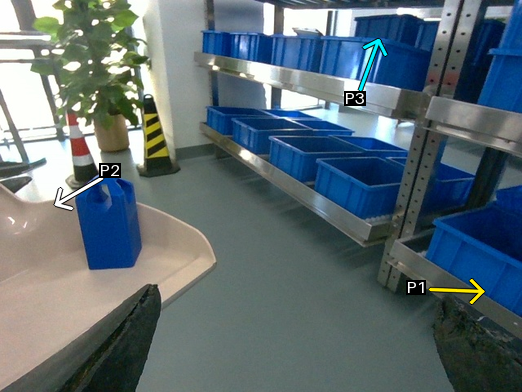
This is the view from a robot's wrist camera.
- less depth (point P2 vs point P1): Point P2
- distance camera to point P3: 120 centimeters
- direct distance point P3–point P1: 95 centimeters
